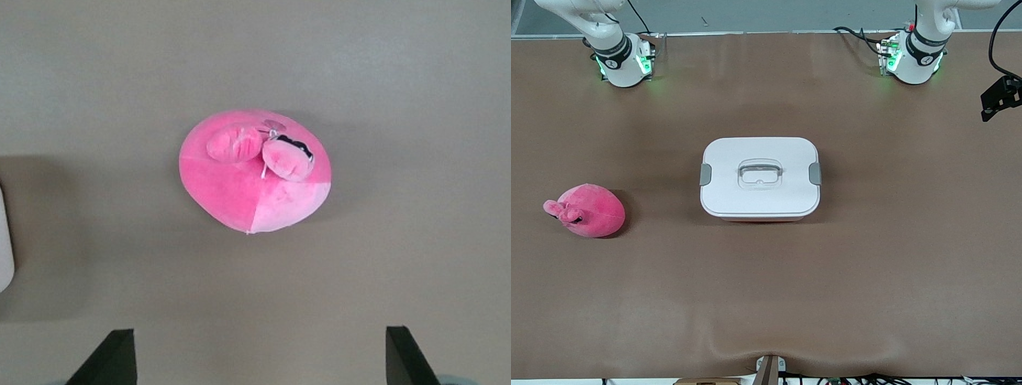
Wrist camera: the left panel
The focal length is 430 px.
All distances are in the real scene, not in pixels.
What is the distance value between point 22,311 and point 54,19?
0.439 m

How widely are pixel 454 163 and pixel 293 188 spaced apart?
26.2cm

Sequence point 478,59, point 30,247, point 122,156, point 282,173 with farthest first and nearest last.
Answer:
point 30,247
point 122,156
point 478,59
point 282,173

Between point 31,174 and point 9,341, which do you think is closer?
point 31,174

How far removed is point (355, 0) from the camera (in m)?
0.544

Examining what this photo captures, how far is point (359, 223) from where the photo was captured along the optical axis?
606 mm

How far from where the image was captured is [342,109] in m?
0.575

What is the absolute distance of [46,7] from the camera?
0.592 meters

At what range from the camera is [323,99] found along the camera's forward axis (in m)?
0.576

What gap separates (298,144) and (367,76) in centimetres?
18.9

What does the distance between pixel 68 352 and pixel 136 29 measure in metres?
0.504

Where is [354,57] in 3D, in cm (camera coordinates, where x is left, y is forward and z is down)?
(-13.4, 55.9, -18.2)

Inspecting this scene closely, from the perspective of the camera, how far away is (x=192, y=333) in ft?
2.201

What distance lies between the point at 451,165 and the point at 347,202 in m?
0.153

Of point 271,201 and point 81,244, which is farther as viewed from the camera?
point 81,244

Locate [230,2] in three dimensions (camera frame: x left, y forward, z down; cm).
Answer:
(3.3, 56.3, -25.2)

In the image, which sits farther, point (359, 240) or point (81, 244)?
point (81, 244)

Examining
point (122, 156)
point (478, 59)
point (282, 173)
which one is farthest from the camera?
point (122, 156)

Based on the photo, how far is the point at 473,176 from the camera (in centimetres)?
57.5

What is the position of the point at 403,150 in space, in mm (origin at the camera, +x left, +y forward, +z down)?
(-206, 578, -58)

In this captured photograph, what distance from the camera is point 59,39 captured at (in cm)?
59.8

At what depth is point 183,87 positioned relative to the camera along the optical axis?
0.593 metres

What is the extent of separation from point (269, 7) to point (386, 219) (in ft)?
1.090
